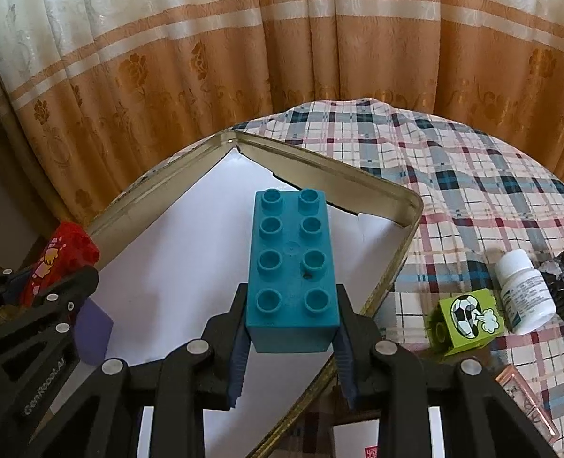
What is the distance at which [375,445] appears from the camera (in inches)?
4.12

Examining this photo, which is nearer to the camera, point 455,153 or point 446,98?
point 455,153

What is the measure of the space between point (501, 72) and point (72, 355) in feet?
2.509

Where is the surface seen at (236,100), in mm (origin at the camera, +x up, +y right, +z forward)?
(282, -101, 589)

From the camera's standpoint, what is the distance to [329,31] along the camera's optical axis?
1.354ft

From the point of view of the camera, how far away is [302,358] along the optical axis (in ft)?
0.514

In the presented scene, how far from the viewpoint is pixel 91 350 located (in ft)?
0.489

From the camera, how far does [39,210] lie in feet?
3.097

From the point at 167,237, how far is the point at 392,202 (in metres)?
0.182

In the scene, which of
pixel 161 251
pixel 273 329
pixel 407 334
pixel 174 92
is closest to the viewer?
pixel 273 329

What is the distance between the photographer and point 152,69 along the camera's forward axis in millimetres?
551

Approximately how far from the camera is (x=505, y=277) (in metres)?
0.154

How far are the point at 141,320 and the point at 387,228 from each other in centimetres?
19.4

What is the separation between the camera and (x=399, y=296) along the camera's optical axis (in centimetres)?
18.5

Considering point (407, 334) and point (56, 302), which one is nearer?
point (56, 302)

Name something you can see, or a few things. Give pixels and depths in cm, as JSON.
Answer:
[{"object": "teal brick", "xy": [293, 265], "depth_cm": 10.4}, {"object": "plaid cloth", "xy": [474, 186], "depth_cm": 23.7}, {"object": "green cube", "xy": [467, 317], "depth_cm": 13.6}, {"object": "near-empty tin", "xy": [399, 200], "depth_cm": 19.1}]

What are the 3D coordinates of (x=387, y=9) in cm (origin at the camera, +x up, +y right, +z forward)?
(36.9, 17.7, 35.7)

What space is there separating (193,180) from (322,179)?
12.1 cm
